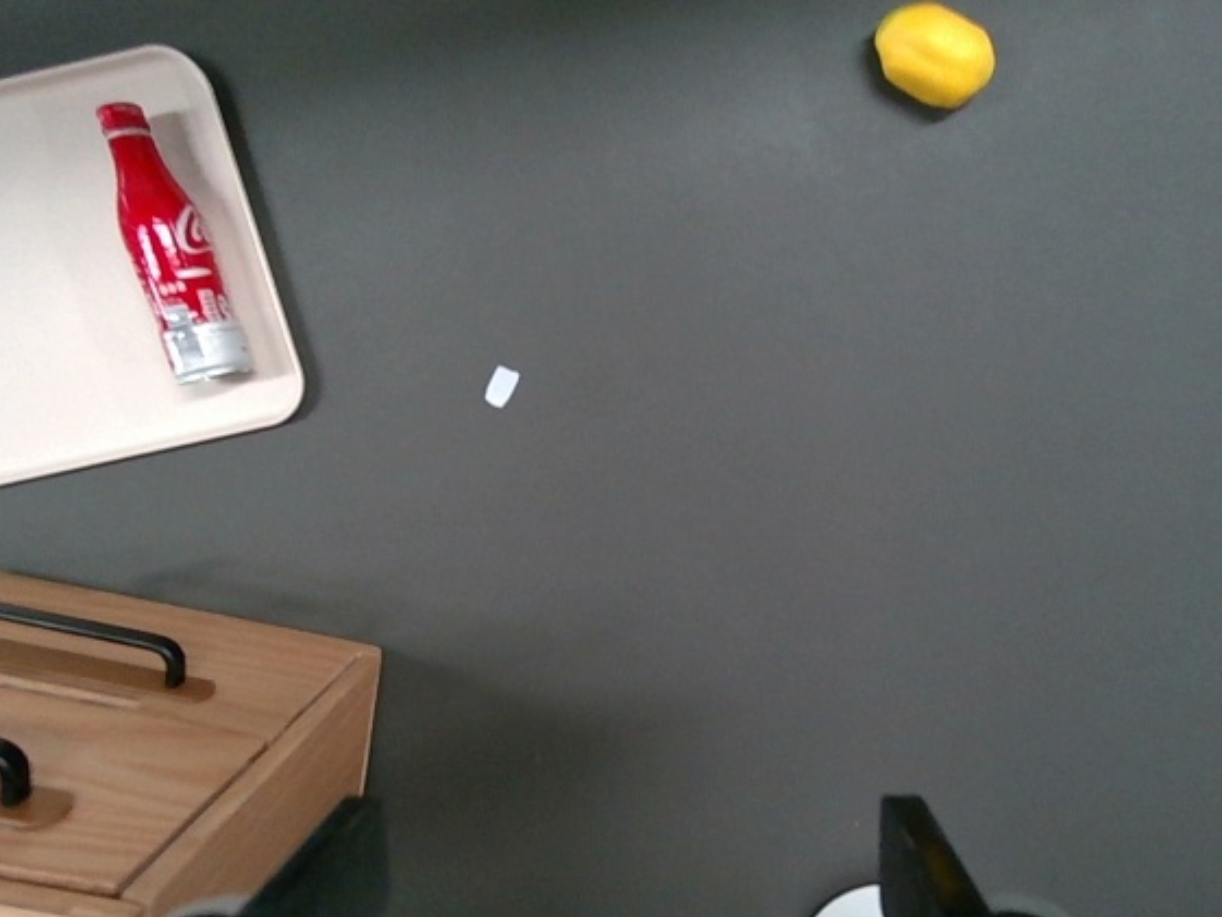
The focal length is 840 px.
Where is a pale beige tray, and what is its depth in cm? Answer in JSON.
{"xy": [72, 390], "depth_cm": 63.8}
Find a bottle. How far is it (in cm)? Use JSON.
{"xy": [160, 223], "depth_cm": 57.4}
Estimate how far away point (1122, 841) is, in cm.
75.0
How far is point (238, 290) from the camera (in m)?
0.62
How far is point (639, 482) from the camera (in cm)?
66.3
